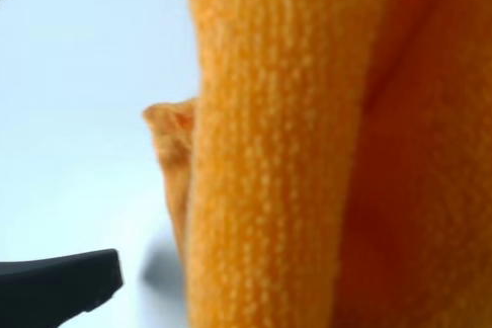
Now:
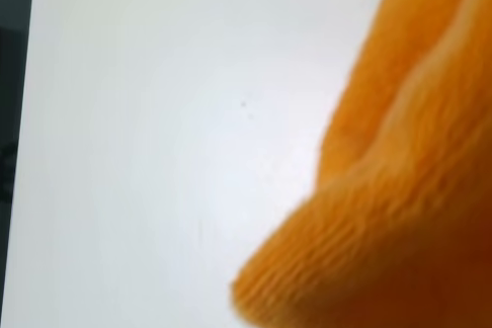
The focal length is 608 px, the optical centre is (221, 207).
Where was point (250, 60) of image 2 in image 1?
[76, 236]
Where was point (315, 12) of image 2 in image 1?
[112, 196]
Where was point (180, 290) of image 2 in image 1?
out of view
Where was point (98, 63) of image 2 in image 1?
out of view
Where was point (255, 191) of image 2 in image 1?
out of view
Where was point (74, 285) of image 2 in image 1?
out of view
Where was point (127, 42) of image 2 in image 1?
out of view
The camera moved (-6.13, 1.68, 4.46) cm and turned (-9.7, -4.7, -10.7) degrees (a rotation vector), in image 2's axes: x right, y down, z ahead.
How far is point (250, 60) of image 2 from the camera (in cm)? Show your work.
In image 1: (76, 236)
Lens distortion: small
Without the rotation = (76, 236) rotated by (9.7, 4.7, 10.7) degrees = (133, 111)
Parallax in x = 133 - 250 = -117 px
Pixels from centre = 133 - 221 = -88 px
Depth = (focal length * move right - pixels from centre * move ahead) / parallax = (608 * (-6.13) - (-88) * 4.46) / (-117) = (-3727.04 - (-392.48)) / (-117) = -3334.56 / (-117) = 28.5 cm
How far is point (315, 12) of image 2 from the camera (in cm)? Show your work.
In image 1: (112, 196)
Lens distortion: small
Without the rotation = (112, 196) rotated by (9.7, 4.7, 10.7) degrees = (175, 77)
Parallax in x = 175 - 315 = -140 px
Pixels from centre = 175 - 221 = -46 px
Depth = (focal length * move right - pixels from centre * move ahead) / parallax = (608 * (-6.13) - (-46) * 4.46) / (-140) = (-3727.04 - (-205.16)) / (-140) = -3521.88 / (-140) = 25.2 cm
